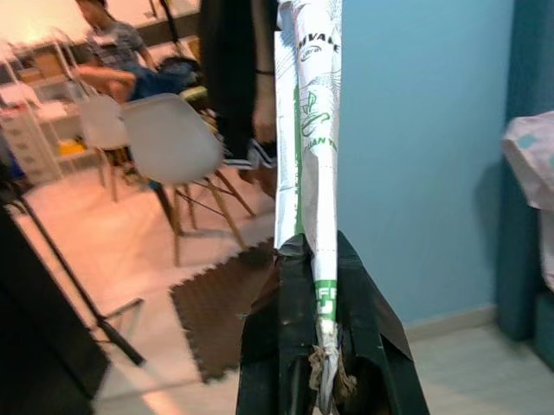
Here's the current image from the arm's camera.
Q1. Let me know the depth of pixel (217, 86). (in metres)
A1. 0.873 m

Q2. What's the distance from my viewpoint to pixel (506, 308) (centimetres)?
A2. 87.4 cm

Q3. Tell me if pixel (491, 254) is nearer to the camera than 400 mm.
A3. no

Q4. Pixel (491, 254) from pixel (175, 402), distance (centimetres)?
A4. 92.4 cm

